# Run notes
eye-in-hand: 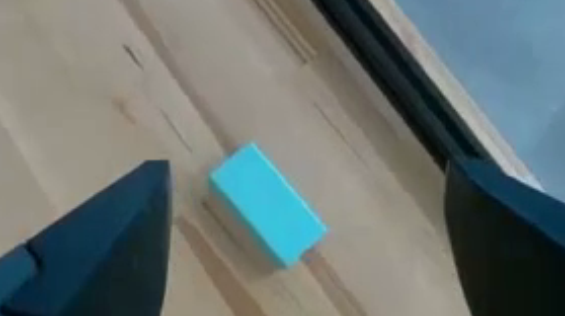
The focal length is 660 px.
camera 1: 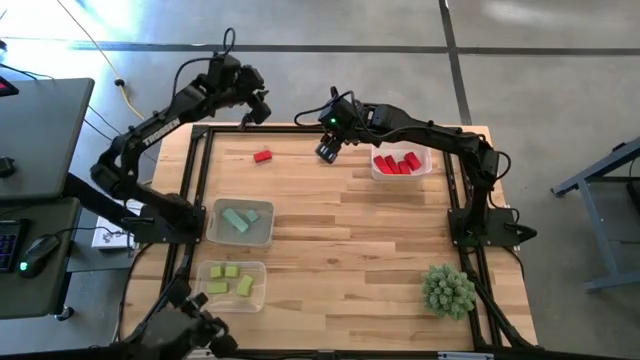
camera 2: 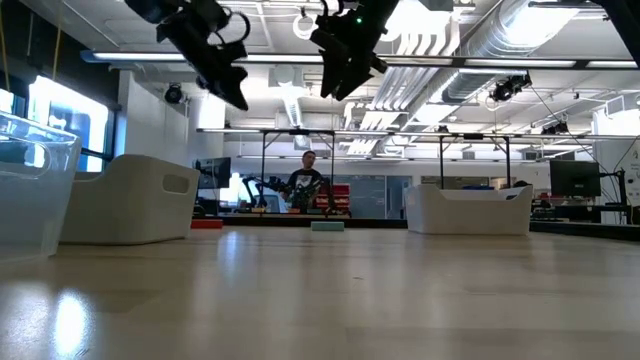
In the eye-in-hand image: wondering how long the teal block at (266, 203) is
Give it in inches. 2.4 inches
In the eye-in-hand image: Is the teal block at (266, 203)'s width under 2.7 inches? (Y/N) Y
